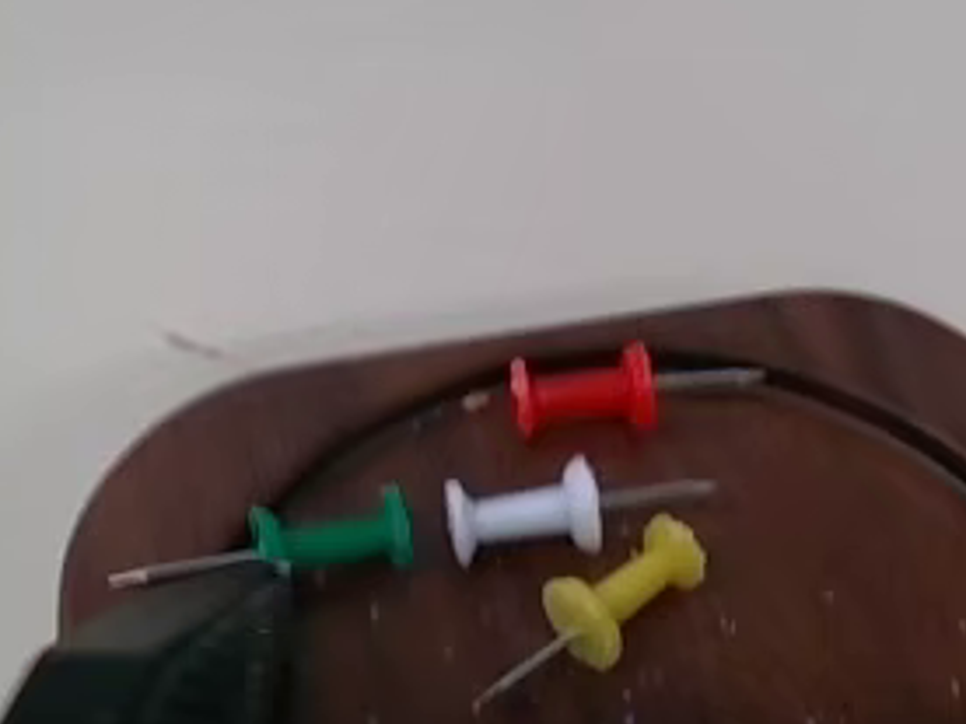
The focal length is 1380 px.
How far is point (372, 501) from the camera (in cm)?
11.8
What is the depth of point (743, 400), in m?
0.128
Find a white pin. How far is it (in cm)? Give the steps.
Location: (554, 512)
Edges: (450, 519), (711, 491)
Size in pixels = sqrt((711 - 450)^2 + (519 - 491)^2) = 262 px
Real size: about 2.4 cm
Depth = focal length * real size / size in pixels = 1380 * 2.4 / 262 = 12.6 cm
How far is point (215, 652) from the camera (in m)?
0.085
